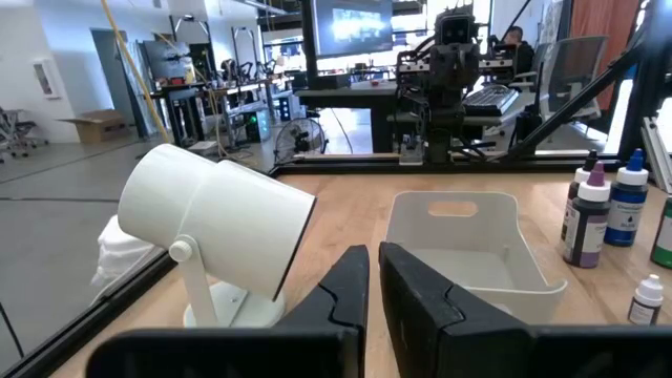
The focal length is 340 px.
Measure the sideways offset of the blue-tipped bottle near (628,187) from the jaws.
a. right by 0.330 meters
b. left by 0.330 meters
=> a
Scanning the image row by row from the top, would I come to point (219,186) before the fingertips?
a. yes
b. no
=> a
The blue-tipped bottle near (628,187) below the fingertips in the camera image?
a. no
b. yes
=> a
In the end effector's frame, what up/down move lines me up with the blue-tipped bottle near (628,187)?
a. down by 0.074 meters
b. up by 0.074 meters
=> a
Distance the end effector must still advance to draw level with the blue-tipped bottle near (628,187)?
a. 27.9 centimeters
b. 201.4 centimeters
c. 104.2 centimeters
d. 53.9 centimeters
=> a
